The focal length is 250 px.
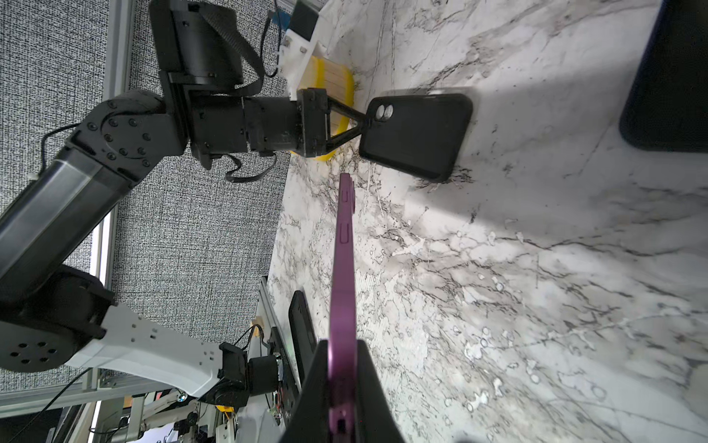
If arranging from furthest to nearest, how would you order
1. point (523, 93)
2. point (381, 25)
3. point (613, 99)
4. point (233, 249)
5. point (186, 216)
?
point (233, 249) > point (186, 216) > point (381, 25) > point (523, 93) > point (613, 99)

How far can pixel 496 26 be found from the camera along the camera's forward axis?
0.201 metres

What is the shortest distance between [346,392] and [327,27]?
640 millimetres

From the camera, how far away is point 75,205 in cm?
23.7

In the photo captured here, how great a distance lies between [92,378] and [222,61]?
2.779 ft

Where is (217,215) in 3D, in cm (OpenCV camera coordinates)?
(-35.4, 0.5, 69.3)

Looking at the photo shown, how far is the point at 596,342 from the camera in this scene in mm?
130

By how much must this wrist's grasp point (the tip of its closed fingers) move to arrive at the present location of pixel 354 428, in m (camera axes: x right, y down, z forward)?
(0.004, 0.003, -0.029)

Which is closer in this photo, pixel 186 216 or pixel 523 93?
pixel 523 93

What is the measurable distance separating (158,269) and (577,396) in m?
0.816

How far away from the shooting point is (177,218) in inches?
25.69

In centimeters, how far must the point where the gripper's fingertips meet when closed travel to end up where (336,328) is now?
2.9

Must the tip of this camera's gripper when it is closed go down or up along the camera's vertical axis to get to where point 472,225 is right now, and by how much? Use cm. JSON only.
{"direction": "up", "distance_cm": 4.1}

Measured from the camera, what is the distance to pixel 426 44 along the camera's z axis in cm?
26.9

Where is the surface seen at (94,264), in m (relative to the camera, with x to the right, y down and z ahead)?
(-0.589, 0.113, 0.583)

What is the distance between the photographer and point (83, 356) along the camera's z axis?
1.034 feet

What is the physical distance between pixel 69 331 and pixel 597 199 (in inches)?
19.75

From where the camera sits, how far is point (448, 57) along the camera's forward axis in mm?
240

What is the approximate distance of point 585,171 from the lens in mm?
142

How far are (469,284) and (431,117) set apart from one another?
0.150m

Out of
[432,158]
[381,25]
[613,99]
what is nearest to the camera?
[613,99]

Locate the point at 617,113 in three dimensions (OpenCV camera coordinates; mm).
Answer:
(149, -50, 134)

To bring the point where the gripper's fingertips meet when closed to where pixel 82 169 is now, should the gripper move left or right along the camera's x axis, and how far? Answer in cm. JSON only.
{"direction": "left", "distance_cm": 23.7}

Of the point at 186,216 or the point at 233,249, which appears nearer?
the point at 186,216

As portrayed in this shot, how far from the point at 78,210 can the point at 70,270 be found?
0.466 ft

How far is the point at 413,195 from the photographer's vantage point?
258 mm

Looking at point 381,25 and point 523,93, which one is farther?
point 381,25
